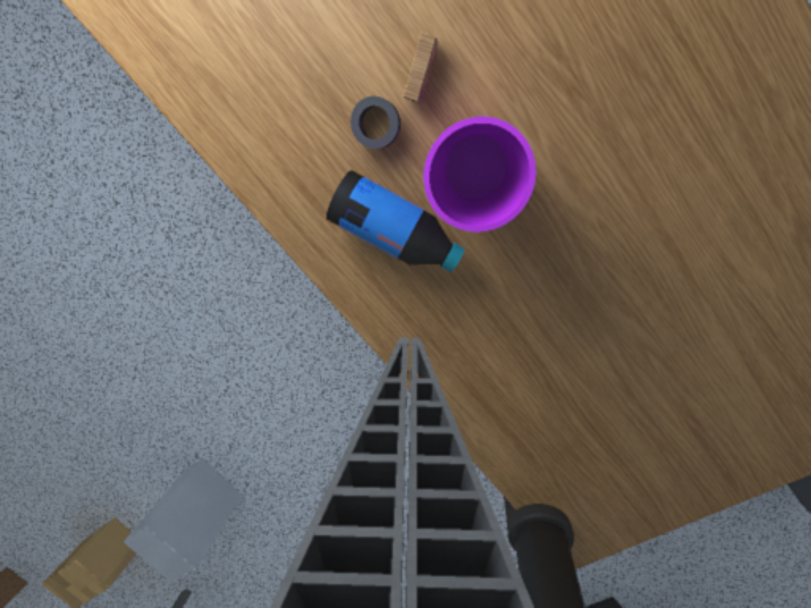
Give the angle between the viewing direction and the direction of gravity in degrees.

22°.

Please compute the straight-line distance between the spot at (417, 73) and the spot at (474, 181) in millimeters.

118 millimeters.

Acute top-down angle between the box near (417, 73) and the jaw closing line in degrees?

73°.

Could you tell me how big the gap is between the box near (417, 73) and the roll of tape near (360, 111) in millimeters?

13 millimeters.

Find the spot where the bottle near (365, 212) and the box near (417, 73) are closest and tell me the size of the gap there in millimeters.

85 millimeters.

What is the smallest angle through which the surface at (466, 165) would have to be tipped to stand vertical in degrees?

90°.

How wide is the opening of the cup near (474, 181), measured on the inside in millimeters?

78 millimeters.

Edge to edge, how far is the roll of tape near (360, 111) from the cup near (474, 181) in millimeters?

50 millimeters.

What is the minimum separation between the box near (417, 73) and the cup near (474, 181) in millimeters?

47 millimeters.

